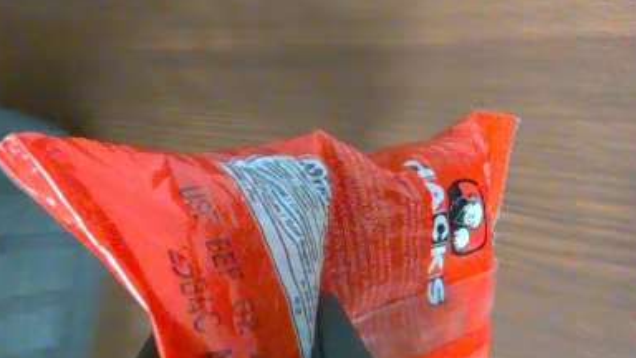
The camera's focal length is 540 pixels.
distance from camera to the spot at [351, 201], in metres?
0.105 m from the camera.
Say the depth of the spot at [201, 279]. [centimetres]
Close to 7.2 cm.
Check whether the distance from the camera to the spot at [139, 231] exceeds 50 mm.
yes
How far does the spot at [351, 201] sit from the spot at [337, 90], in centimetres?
Somewhere around 20.5 cm.
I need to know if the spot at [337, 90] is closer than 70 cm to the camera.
yes
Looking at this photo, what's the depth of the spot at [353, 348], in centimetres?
7.5 cm or so.
